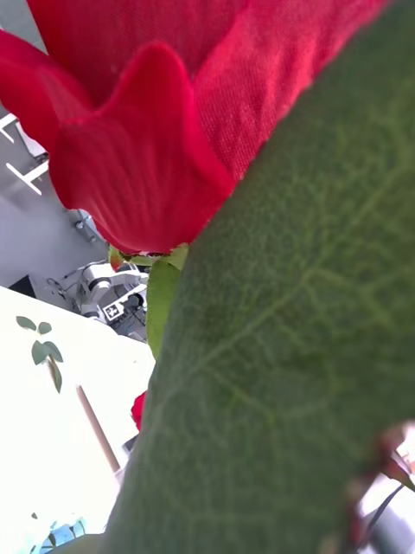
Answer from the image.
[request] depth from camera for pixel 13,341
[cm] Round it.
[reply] Pixel 13,341 sits about 56 cm away.
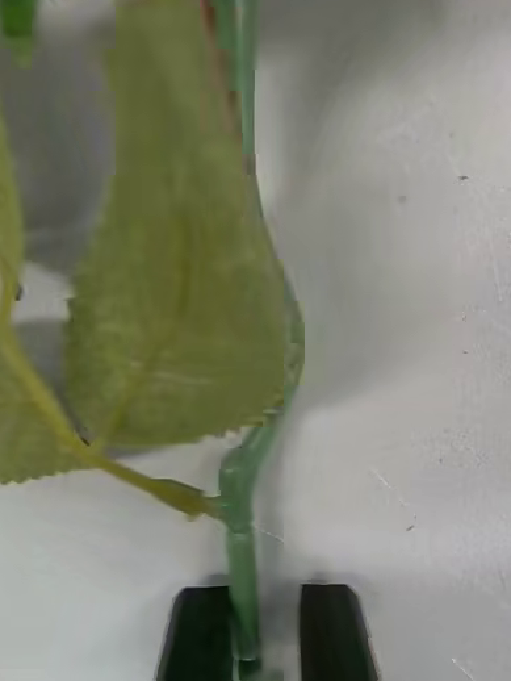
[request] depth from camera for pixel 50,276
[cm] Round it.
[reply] Pixel 50,276 sits about 9 cm away.
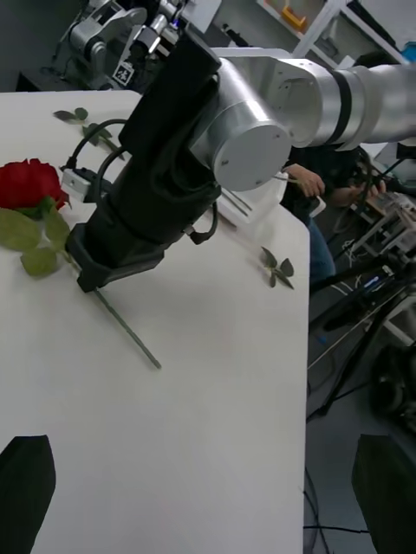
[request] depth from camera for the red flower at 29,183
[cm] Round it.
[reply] The red flower at 29,183 sits about 40 cm away.
